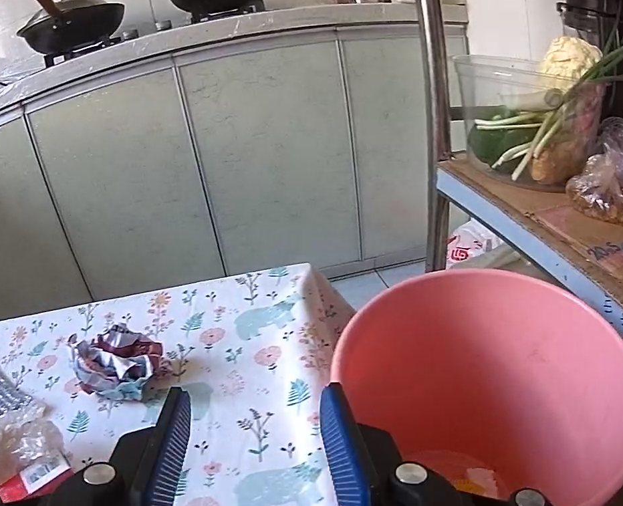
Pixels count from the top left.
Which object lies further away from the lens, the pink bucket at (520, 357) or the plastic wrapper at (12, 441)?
the pink bucket

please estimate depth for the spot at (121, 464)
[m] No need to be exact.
approximately 0.08 metres

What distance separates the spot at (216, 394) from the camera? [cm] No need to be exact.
approximately 30 centimetres

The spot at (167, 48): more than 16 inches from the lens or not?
yes

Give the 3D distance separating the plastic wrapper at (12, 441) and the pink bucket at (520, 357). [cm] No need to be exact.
approximately 41 centimetres

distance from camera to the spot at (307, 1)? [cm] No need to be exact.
approximately 136 centimetres

